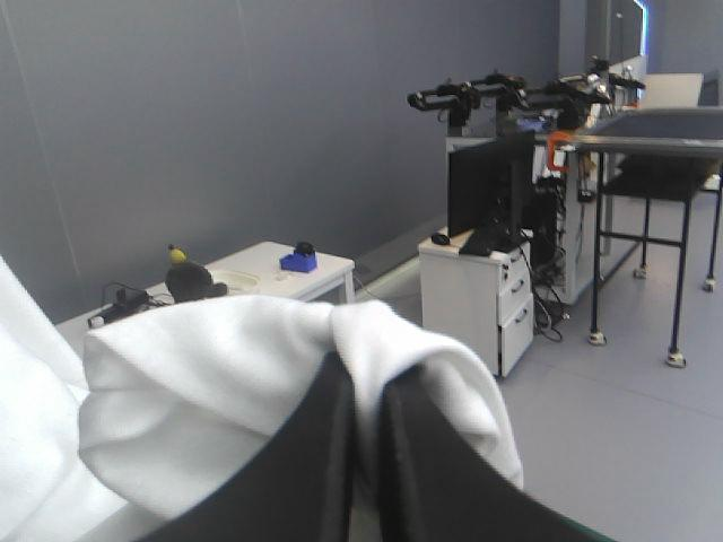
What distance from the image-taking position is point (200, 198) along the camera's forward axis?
262.9cm

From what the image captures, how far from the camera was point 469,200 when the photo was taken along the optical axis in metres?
2.43

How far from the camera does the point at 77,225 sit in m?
2.21

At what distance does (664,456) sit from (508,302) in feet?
2.81

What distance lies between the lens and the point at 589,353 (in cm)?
293.3

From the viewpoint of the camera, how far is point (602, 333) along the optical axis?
3.08 m

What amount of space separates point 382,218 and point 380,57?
1.05 meters

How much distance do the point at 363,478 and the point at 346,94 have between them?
3342mm

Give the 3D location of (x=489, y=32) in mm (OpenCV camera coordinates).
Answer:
(1048, -1726, 4550)

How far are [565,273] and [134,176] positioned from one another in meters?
2.36

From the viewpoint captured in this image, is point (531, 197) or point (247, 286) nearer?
point (247, 286)

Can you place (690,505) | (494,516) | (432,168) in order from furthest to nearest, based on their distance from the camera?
(432,168) > (690,505) > (494,516)

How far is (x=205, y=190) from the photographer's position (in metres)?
2.64

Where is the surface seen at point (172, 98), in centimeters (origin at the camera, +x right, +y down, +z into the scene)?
(-81.6, -63.5, 243.8)

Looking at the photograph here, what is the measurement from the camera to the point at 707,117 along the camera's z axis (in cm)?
299.9

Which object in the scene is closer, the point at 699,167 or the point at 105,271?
the point at 105,271

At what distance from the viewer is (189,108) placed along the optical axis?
250.8 cm

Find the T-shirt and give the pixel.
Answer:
[215,372]
